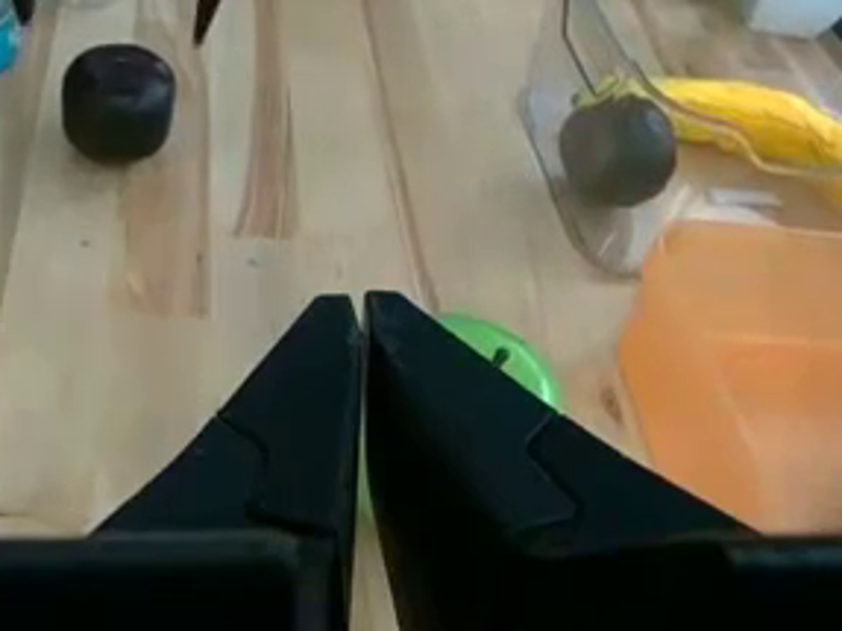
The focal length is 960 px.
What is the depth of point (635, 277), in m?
0.468
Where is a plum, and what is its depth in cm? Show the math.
Pixel: (121, 104)
Edges: (118, 45), (118, 162)
Size in the image = 162 − 45 = 117 px
True size ≈ 5.5 cm
Distance = focal length × true size / size in the image = 960 × 5.5 / 117 = 45.1 cm
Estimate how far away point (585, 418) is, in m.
0.401
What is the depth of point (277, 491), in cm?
6.3
